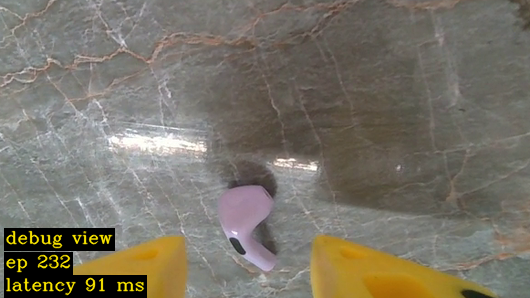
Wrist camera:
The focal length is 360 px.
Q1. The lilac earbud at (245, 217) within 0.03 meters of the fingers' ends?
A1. yes

